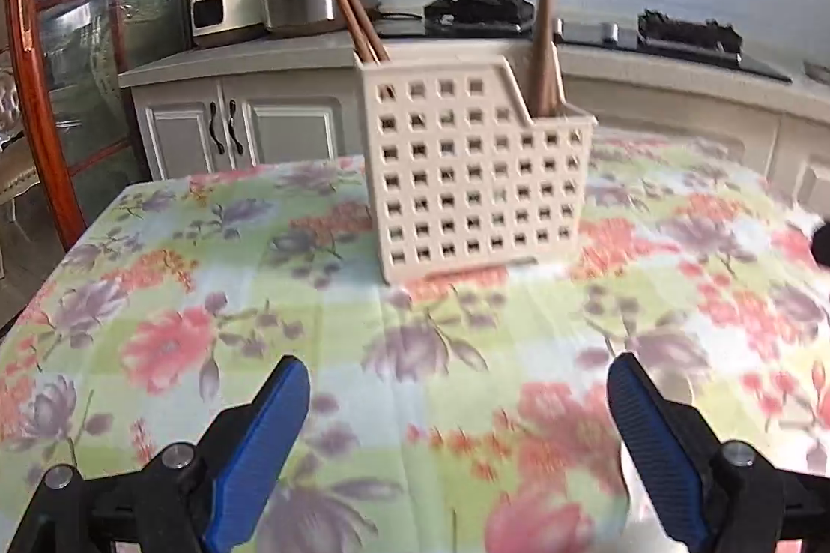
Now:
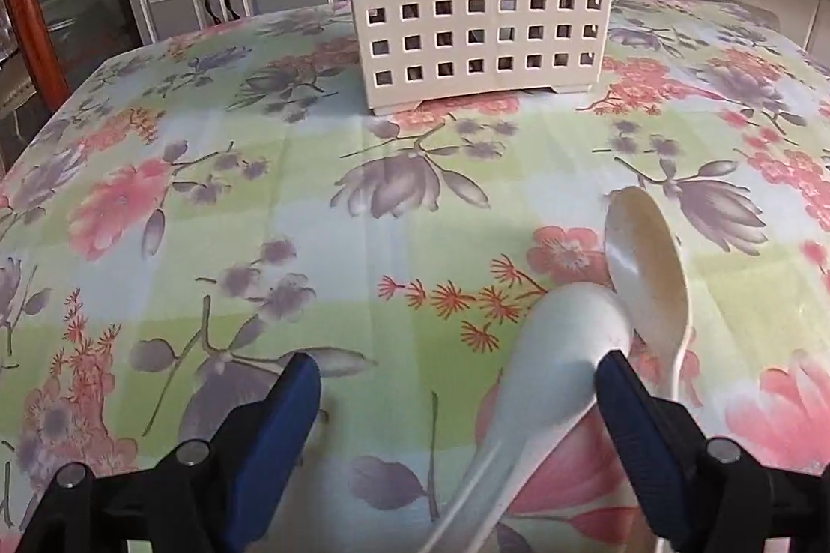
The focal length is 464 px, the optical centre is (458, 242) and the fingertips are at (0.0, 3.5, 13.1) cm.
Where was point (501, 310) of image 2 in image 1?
[499, 449]
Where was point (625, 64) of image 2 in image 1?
[598, 225]
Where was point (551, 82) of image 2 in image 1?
[535, 254]
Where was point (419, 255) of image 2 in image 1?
[436, 411]
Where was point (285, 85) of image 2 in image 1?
[308, 248]
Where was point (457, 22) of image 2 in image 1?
[458, 212]
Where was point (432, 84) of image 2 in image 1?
[437, 262]
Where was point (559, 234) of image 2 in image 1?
[542, 389]
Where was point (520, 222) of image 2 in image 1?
[511, 381]
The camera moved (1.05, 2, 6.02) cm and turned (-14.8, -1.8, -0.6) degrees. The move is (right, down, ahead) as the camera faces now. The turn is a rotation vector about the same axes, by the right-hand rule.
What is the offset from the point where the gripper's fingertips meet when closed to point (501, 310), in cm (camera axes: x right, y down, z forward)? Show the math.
Match in image 1: (499, 449)
Lens distortion: small
With the camera's turn undone = (499, 449) rotated by (14.8, 1.8, 0.6) degrees = (509, 318)
Parallax in x = 509 - 501 = 8 px, too small to triangulate
Depth by eye ~ 16.0 cm
Right of the camera = (x - centre x) * depth / focal length = (501 - 458) * 16.0 / 464 = 1.5 cm
Down from the camera = (y - centre y) * depth / focal length = (310 - 242) * 16.0 / 464 = 2.3 cm
From the fingertips = (right, down, depth) - fingertips = (1.5, 2.3, 16.0) - (0.0, 3.5, 13.1) = (1.5, -1.2, 2.9) cm
Is that point where the fingertips would close? no
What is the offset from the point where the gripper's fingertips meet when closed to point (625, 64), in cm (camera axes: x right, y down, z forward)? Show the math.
Match in image 1: (598, 225)
Lens distortion: too large to triangulate
Depth by eye ~ 30.5 cm
Right of the camera ~ 12.2 cm
Down from the camera ~ -13.1 cm
From the fingertips = (right, down, depth) - fingertips = (12.2, -13.1, 30.5) - (0.0, 3.5, 13.1) = (12.2, -16.6, 17.4) cm
Is that point where the fingertips would close? no
